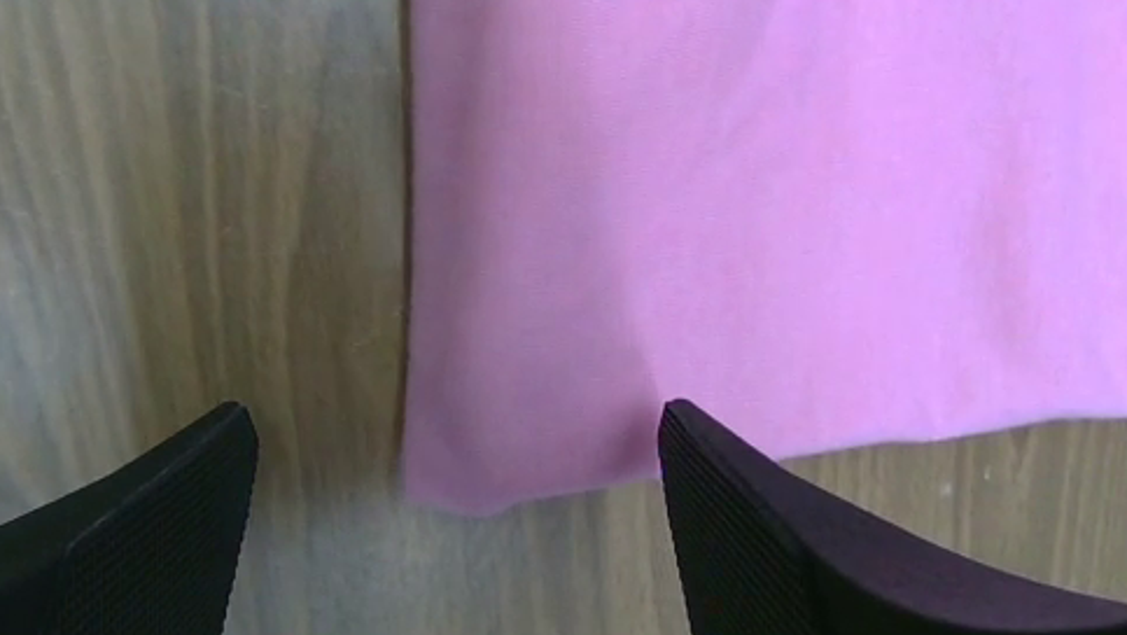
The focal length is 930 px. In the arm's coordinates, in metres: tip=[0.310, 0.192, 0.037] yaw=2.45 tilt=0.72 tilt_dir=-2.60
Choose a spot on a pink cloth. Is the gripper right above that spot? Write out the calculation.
Pink cloth: at (820, 45)
Spot straight below the gripper: (431, 395)
Offset right in the image ~ 0.071 m
Offset up in the image ~ 0.060 m
Image right, in the arm's axes = (cos(yaw), sin(yaw)) = (cos(2.45), sin(2.45)) = (-0.770, 0.638)
Image up, in the arm's axes = (-sin(yaw), cos(yaw)) = (-0.638, -0.770)
Move = offset right * image right + offset up * image up = 0.071 * (-0.770, 0.638) + 0.060 * (-0.638, -0.770) = (-0.093, -0.001) m
Goal = tip + move = (0.310, 0.192) + (-0.093, -0.001) = (0.217, 0.191) m
Length of the move = sqrt((-0.093)**2 + (-0.001)**2) = 0.093 m
Lined up (within 0.02 m)? 0.093 >= 0.02, so no
